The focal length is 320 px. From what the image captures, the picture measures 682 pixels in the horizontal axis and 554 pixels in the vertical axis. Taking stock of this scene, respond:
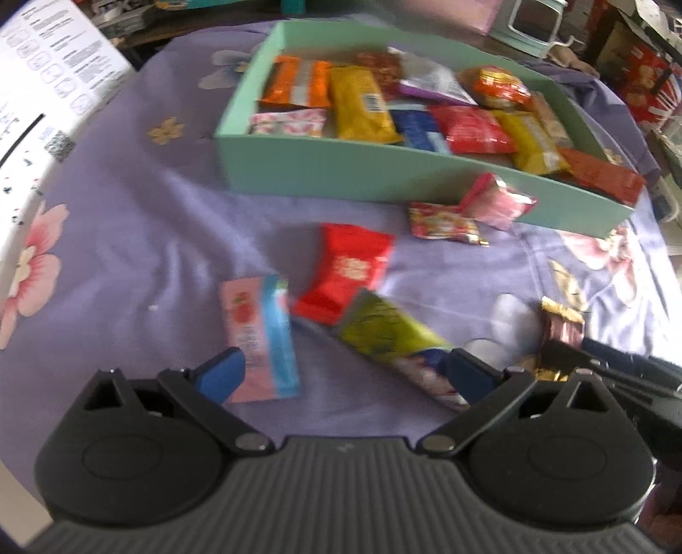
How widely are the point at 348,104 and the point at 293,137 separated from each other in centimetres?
11.5

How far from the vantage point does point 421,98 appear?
30.2 centimetres

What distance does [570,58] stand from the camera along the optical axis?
0.49m

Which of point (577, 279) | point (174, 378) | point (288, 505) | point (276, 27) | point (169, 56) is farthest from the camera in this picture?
point (169, 56)

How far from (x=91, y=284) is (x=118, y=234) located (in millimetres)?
46

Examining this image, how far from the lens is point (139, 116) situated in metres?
0.26

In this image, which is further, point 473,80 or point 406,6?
point 406,6

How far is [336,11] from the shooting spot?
1.320 feet

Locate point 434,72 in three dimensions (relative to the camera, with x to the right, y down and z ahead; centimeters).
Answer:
(9.3, -20.7, 27.0)

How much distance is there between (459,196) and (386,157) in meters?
0.07

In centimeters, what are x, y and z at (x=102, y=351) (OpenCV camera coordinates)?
(-16.2, 5.3, 16.2)

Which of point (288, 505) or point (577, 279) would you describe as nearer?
point (288, 505)

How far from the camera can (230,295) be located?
18.4 cm

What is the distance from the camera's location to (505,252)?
0.23 meters

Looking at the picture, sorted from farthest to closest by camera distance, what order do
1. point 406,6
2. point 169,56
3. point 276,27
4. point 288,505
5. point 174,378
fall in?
point 406,6 > point 169,56 > point 276,27 > point 174,378 > point 288,505

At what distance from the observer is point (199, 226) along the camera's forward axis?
20.6 cm

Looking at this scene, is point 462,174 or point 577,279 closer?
point 462,174

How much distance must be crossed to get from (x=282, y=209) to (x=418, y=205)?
10.1 centimetres

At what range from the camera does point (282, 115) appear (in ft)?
0.83

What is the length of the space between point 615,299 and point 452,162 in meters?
0.22

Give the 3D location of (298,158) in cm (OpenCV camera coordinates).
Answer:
(-3.0, -7.4, 19.6)

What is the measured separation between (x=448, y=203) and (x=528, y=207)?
6.8 centimetres

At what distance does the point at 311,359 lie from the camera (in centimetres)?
17.7
